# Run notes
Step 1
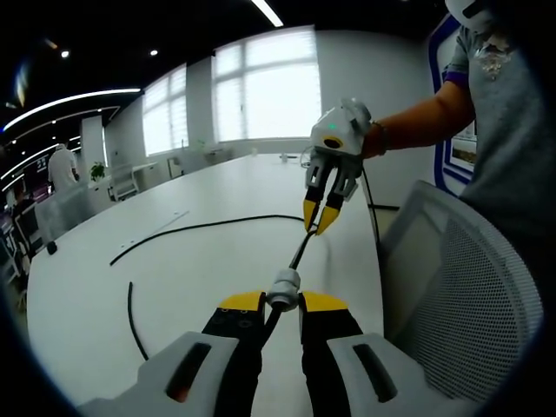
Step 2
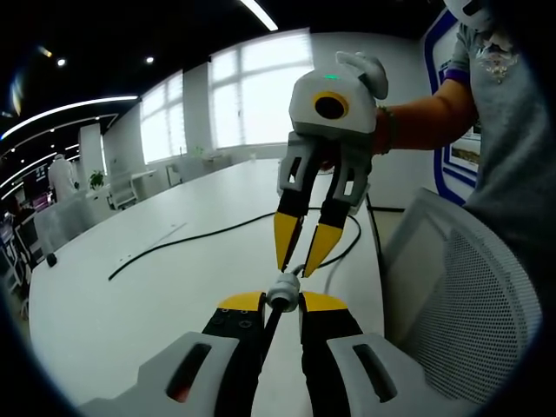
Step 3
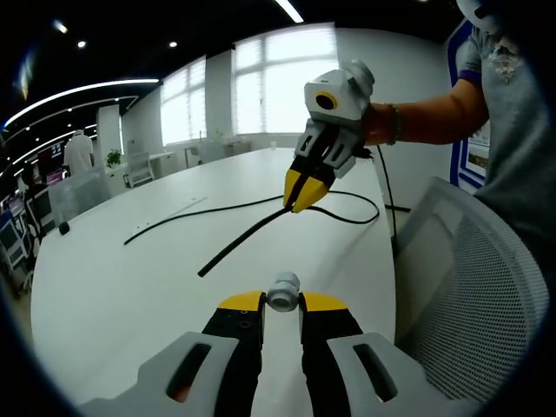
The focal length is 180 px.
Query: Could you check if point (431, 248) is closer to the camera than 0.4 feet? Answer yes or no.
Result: no
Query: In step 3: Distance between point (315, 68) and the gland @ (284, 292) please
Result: 9.3 feet
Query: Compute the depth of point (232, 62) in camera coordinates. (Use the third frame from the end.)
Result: 7.5 feet
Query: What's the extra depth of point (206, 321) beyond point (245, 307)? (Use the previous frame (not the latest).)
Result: 0.5 feet
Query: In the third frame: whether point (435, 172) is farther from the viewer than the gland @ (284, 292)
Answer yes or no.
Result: yes
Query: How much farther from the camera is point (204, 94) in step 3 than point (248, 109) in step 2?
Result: 1.3 feet
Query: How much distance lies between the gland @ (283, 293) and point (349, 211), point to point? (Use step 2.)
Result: 0.3 feet
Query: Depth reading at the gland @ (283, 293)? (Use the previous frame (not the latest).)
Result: 0.4 feet
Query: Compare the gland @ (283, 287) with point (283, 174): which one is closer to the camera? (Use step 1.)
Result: the gland @ (283, 287)
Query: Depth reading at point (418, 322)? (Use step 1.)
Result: 0.5 feet
